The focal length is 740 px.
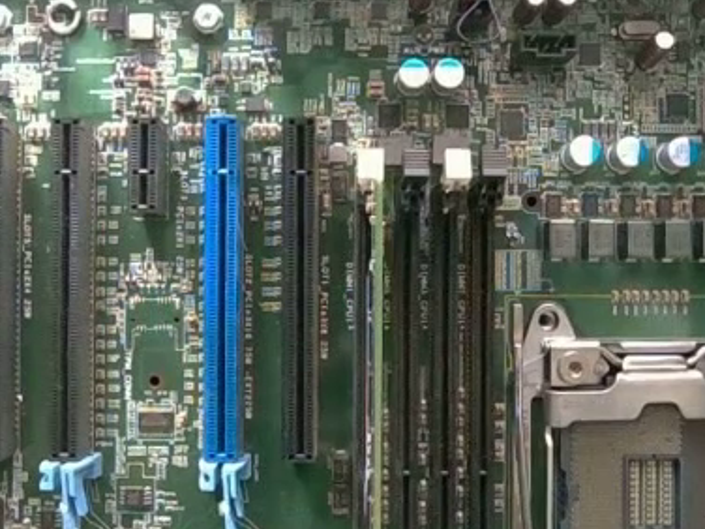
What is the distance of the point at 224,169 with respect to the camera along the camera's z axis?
0.196 m

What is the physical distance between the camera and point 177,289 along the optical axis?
0.666ft

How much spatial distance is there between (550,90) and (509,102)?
0.012 m

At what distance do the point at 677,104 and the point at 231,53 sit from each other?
125mm

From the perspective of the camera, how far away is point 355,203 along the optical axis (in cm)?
20.3

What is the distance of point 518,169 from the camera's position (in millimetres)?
207

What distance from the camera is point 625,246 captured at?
0.665ft

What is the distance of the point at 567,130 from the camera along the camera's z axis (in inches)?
8.17

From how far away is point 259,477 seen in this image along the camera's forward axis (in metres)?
0.201

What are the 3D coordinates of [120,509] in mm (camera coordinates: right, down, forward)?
(-64, 67, 199)

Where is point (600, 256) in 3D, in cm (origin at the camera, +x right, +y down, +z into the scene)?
(6.7, -0.2, 20.1)

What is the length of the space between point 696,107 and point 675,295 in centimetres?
5.3

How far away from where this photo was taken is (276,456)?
0.201m

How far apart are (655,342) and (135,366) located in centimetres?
14.3

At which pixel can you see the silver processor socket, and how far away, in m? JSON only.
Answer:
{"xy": [651, 486], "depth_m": 0.201}
